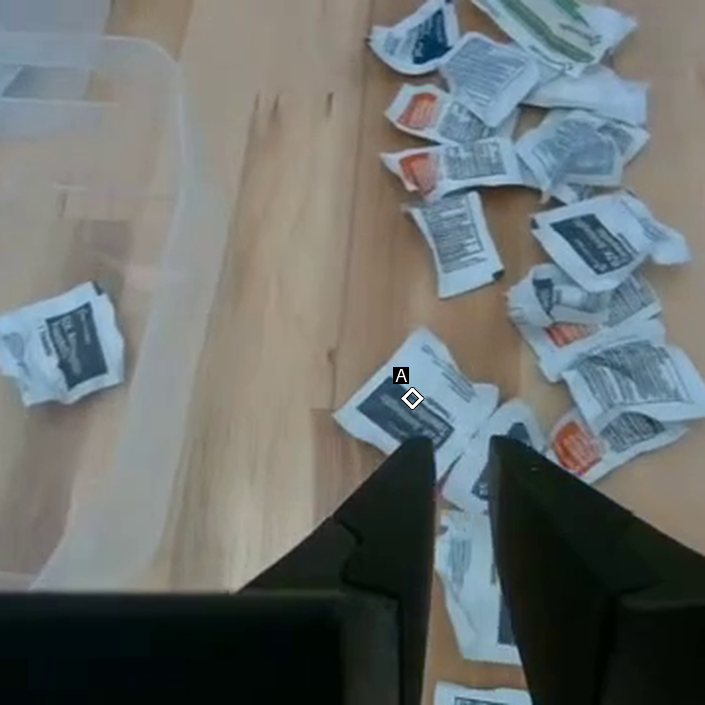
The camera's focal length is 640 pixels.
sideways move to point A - Left 0.8 centimeters.
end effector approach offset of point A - 13.6 centimeters.
